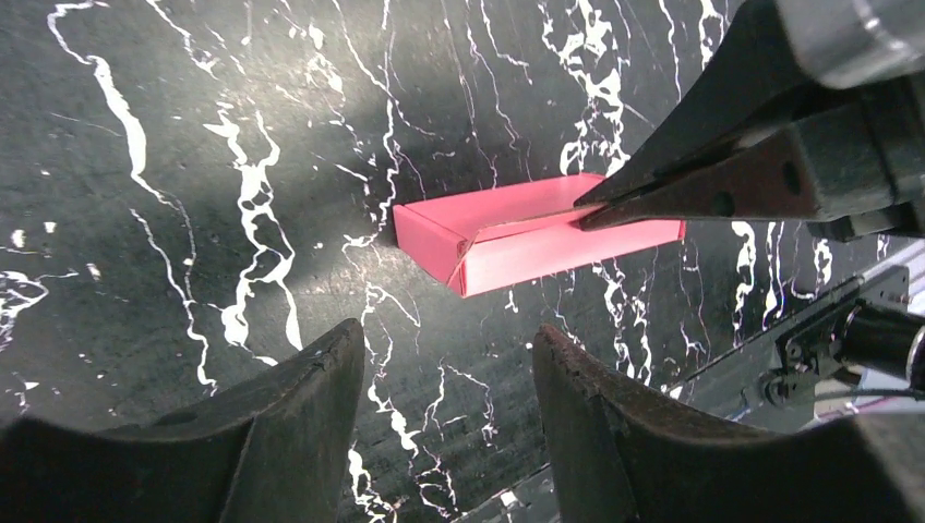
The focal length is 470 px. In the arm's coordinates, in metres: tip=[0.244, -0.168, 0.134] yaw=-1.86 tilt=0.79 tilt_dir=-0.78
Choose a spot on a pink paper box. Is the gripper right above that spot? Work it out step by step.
Pink paper box: at (492, 239)
Going straight down, the gripper lands at: (355, 259)
Offset right in the image: about 0.037 m
Offset up in the image: about 0.020 m
Image right, in the arm's axes = (cos(yaw), sin(yaw)) = (cos(-1.86), sin(-1.86)) = (-0.285, -0.958)
Image up, in the arm's axes = (-sin(yaw), cos(yaw)) = (0.958, -0.285)
Move = offset right * image right + offset up * image up = 0.037 * (-0.285, -0.958) + 0.020 * (0.958, -0.285) = (0.009, -0.041) m
Target = tip + move = (0.244, -0.168) + (0.009, -0.041) = (0.253, -0.209) m
Length of the move = sqrt(0.009^2 + (-0.041)^2) = 0.042 m
Lined up (within 0.02 m)? 0.042 >= 0.02, so no
